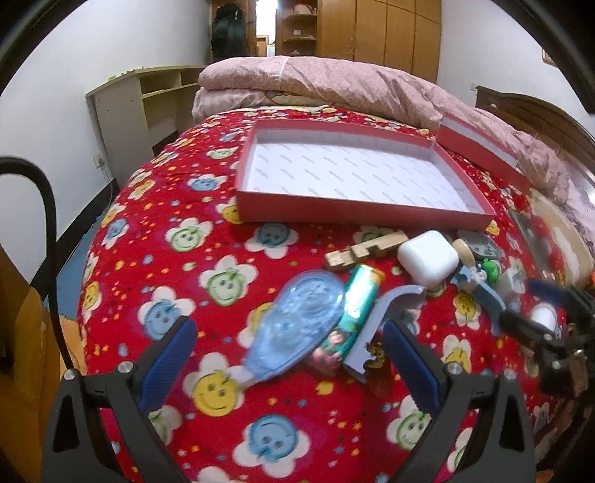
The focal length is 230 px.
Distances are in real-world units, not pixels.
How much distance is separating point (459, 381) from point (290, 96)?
2.724ft

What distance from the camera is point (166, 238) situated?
0.175 meters

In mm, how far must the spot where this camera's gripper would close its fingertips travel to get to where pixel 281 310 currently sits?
5

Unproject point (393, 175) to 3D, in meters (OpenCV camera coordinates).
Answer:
(0.131, -0.097, 0.250)

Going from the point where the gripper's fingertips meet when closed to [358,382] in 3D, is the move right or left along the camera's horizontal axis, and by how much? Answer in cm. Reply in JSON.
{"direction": "right", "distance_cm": 4.2}

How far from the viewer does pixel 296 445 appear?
9.1 cm

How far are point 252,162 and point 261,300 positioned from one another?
169mm

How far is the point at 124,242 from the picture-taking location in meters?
0.169

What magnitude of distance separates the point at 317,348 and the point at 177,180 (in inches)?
8.82

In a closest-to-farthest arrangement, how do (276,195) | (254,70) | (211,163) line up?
(276,195) → (211,163) → (254,70)

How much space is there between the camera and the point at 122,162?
104.8 cm

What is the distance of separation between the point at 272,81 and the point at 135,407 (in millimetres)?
838

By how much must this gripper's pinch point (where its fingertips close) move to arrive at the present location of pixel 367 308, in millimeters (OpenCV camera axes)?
(51, 0, 7)

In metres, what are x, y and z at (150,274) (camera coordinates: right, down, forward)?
(-0.106, 0.016, 0.152)

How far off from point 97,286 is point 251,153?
21.2 centimetres

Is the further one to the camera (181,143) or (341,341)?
(181,143)

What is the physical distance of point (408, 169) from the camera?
26.5 cm

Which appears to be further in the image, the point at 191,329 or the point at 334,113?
the point at 334,113

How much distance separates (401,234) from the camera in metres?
0.175

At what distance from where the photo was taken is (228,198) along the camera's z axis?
0.210 metres

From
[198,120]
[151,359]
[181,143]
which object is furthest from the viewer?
[198,120]

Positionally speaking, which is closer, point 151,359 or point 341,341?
point 151,359

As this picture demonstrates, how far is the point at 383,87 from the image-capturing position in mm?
601

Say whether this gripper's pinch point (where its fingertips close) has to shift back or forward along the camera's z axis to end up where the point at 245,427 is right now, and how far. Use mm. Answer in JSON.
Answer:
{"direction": "back", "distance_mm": 33}

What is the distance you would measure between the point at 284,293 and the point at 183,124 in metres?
2.266

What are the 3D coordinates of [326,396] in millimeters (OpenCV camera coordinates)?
(22, 83, 112)

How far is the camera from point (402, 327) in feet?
0.302
